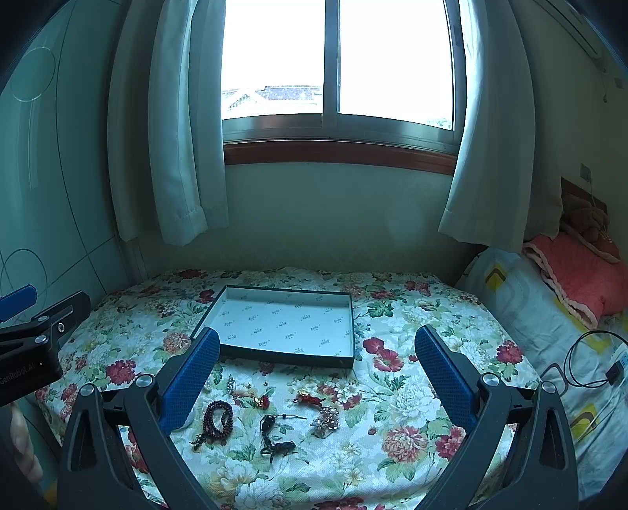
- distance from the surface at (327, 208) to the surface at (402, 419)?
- 64.6 cm.
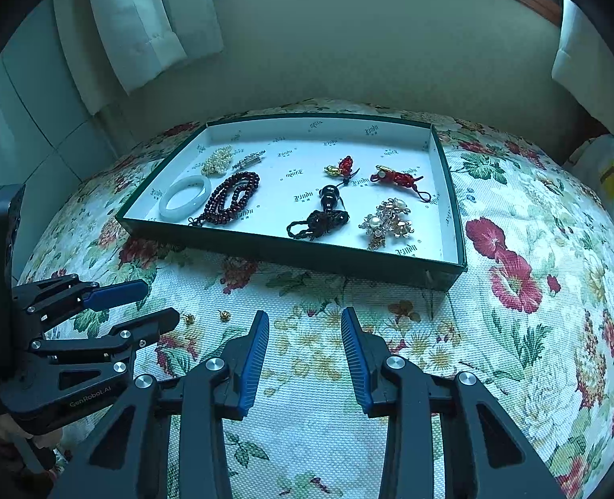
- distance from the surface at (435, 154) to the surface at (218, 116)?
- 53.3 cm.
